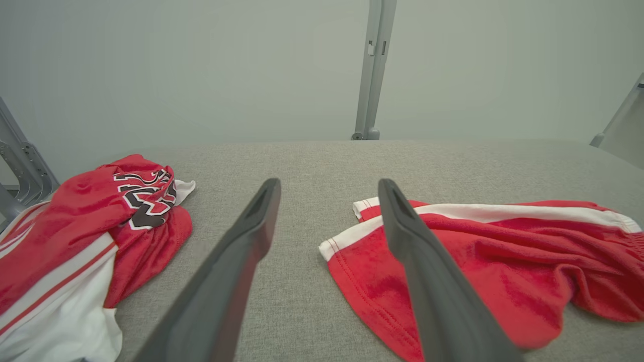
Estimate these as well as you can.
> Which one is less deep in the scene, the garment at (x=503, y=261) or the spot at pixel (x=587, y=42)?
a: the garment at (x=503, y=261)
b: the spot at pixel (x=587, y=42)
a
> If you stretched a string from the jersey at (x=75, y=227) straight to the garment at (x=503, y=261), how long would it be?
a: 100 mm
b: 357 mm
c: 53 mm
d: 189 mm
b
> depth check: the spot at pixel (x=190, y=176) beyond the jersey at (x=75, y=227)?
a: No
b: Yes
b
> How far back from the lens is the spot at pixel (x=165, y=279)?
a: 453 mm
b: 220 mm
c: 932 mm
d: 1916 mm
b
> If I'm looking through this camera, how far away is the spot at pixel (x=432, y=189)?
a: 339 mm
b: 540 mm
a
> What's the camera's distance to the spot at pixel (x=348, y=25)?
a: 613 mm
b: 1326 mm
a
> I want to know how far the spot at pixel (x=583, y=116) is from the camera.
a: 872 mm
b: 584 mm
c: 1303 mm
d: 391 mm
a
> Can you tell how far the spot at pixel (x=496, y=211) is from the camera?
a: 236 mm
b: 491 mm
a
